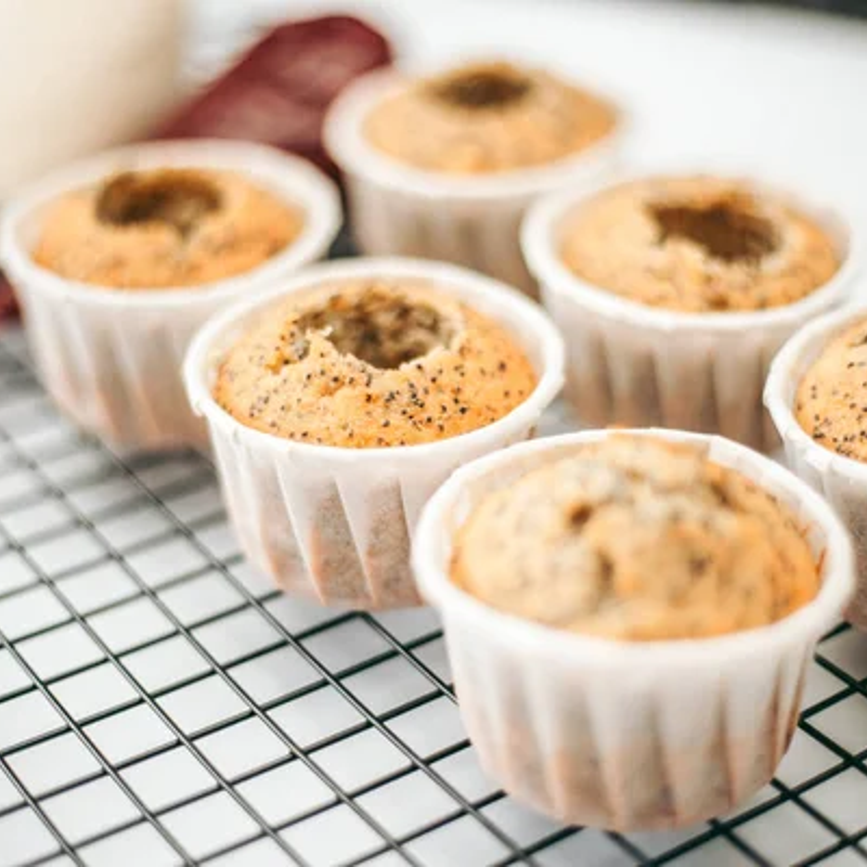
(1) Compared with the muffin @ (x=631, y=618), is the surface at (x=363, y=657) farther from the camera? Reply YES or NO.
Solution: YES
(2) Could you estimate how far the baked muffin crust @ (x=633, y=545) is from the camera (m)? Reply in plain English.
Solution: From the lens, the baked muffin crust @ (x=633, y=545) is about 0.31 m away.
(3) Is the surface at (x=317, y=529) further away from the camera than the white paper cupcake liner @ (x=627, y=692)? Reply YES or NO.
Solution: YES
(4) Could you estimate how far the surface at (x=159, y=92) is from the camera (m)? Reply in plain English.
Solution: Relative to the camera, the surface at (x=159, y=92) sits at a depth of 0.56 m.
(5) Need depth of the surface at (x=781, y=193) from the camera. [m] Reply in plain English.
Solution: Looking through the camera, the surface at (x=781, y=193) is about 0.45 m away.
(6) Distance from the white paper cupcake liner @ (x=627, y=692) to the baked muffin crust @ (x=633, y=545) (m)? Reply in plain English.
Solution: The distance separating the baked muffin crust @ (x=633, y=545) and the white paper cupcake liner @ (x=627, y=692) is roughly 0.02 m.
